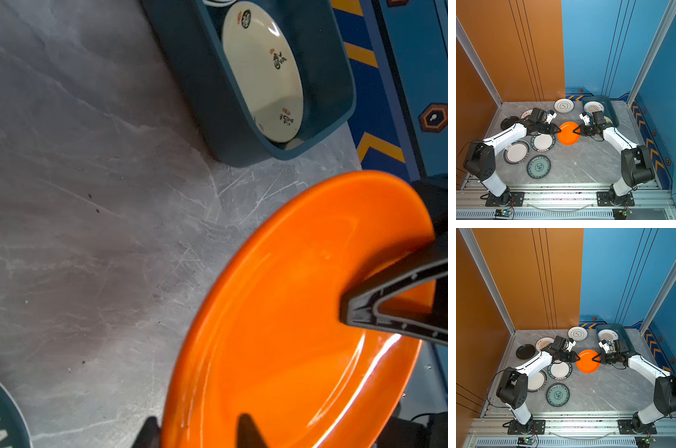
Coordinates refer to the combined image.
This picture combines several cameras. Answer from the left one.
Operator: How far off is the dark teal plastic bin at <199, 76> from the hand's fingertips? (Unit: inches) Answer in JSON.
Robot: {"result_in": 10.4}
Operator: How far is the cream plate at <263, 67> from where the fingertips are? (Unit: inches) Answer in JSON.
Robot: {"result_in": 16.0}
